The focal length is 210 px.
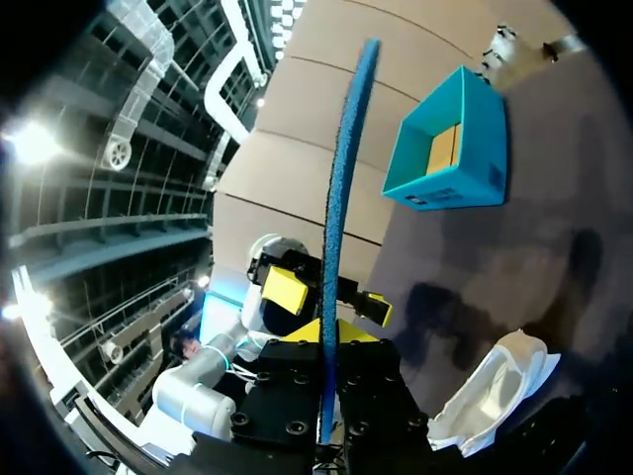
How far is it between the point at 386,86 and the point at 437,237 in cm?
168.8

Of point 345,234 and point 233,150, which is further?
point 233,150

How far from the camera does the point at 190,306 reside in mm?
5714

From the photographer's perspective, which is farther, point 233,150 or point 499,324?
point 233,150

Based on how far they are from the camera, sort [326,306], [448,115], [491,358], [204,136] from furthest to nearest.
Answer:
1. [204,136]
2. [448,115]
3. [491,358]
4. [326,306]

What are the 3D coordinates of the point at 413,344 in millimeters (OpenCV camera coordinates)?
(207, 252, 444)

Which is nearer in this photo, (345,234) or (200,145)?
(345,234)

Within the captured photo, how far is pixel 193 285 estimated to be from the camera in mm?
5857

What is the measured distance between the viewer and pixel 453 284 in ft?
1.29

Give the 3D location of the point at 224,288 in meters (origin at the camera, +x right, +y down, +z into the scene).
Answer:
(-1.071, 0.453, 1.871)

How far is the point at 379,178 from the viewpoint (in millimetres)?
1811

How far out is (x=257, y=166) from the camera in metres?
1.57

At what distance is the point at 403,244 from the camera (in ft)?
2.26

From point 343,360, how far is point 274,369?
2.9cm

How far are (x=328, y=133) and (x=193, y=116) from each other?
456.0cm

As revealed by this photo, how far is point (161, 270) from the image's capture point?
15.090 ft

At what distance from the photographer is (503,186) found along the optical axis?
290mm

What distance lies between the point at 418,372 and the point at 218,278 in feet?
6.58

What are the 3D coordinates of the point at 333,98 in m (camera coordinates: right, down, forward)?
(0.030, -1.280, 1.518)

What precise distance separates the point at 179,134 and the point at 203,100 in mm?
1021

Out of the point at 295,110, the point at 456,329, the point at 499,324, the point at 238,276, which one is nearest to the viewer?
the point at 499,324

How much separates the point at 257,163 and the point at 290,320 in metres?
1.62

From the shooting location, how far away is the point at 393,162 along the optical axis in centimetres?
62.4
